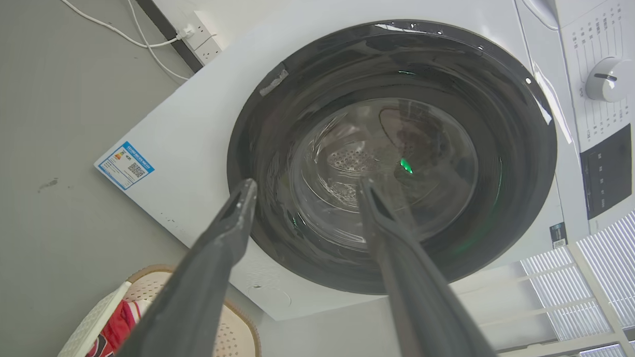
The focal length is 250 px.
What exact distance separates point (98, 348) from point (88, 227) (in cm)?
22.0

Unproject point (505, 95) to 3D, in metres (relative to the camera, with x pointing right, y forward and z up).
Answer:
(0.243, 0.324, 0.107)

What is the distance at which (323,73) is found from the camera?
1.067 ft

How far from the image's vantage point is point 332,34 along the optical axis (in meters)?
0.301

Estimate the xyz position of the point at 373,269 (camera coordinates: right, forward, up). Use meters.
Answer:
(0.113, 0.522, -0.184)

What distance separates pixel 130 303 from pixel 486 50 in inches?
26.52

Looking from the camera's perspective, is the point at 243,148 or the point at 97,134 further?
the point at 97,134

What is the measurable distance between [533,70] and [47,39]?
967mm

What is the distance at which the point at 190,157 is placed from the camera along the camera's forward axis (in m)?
0.446

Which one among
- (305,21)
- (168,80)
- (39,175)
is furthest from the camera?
(168,80)

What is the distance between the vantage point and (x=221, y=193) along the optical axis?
48.7 centimetres

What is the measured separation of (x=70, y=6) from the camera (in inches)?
24.23

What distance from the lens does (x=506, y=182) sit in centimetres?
39.4

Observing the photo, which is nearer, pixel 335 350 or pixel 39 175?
pixel 39 175

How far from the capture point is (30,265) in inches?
14.59

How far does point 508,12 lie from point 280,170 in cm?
37.7

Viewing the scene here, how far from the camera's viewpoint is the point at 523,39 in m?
0.314

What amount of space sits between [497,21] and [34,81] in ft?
2.737

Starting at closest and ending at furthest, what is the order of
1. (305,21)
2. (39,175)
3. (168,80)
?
(305,21) < (39,175) < (168,80)

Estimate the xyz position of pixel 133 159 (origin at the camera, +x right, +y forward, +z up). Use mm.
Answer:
(-350, 466, 37)

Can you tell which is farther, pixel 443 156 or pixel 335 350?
pixel 335 350

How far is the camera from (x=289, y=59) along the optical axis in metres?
0.318

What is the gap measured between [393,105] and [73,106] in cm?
68.2
